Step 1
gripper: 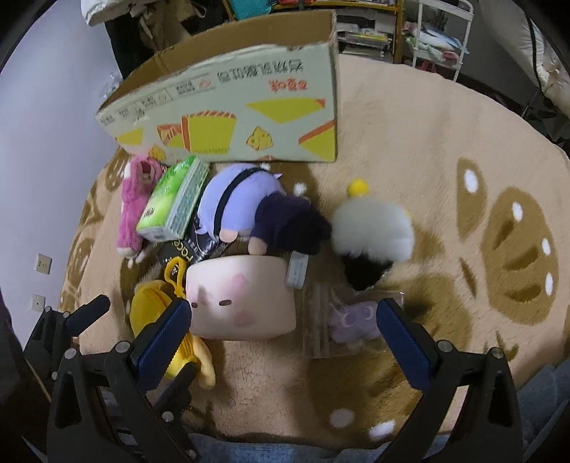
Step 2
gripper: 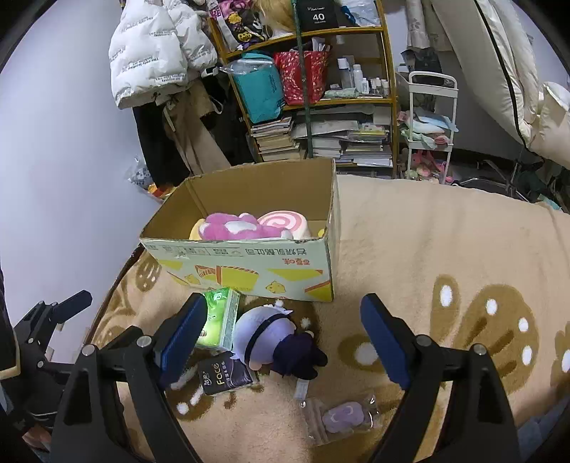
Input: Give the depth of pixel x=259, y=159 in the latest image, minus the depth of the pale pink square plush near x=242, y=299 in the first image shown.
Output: 96.0 cm
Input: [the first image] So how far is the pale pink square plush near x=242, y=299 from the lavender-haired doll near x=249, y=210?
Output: 6.0 cm
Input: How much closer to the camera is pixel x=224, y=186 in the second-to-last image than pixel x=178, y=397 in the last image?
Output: 5.6 cm
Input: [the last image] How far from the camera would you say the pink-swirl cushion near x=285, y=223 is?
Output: 27.6 cm
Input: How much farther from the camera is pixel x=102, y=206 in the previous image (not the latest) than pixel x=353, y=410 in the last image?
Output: 12.0 cm
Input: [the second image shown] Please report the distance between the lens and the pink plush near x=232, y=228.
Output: 25.1 cm
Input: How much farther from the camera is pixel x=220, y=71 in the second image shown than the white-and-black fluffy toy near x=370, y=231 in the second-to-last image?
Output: 58.0 cm
